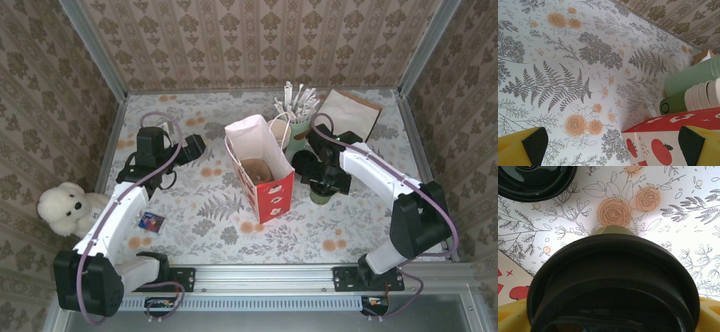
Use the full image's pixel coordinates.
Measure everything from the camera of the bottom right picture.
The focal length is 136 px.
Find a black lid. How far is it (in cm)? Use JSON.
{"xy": [612, 276], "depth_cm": 5.2}
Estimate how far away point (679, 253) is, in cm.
17.4
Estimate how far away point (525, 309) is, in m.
0.071
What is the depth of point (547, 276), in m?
0.068
